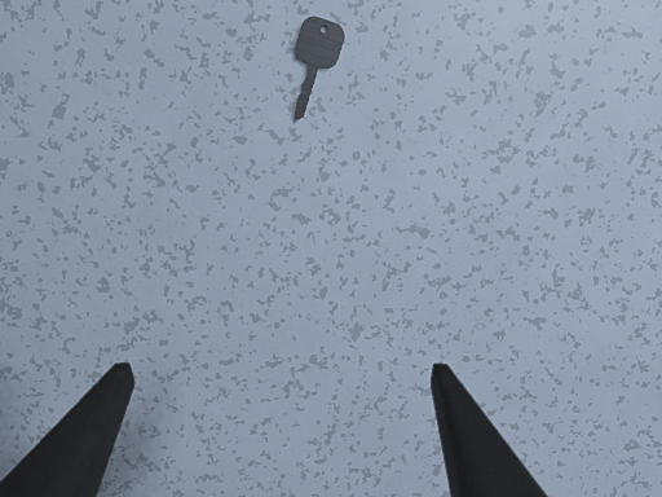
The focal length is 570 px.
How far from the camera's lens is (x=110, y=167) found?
0.343 m

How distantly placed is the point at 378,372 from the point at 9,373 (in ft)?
0.783

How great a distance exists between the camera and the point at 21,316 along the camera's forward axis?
0.363 m

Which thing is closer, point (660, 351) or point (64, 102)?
point (64, 102)

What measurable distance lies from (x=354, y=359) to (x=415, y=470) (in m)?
0.091

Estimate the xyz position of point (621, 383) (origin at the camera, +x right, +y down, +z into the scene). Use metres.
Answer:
(0.190, 0.089, 0.376)

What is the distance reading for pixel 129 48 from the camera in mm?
328

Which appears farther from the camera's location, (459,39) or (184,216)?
(184,216)

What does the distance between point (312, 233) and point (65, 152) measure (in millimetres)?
154

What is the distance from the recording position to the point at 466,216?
0.351m

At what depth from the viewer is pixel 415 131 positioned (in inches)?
13.36

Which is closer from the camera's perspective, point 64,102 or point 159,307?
point 64,102

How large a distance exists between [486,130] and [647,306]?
0.154 metres

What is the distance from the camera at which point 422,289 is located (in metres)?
0.361

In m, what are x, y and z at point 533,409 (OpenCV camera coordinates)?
(0.134, 0.107, 0.380)

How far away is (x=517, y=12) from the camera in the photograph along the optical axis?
0.325 meters

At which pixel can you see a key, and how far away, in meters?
[316, 53], 0.326 meters

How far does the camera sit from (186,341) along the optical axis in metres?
0.367
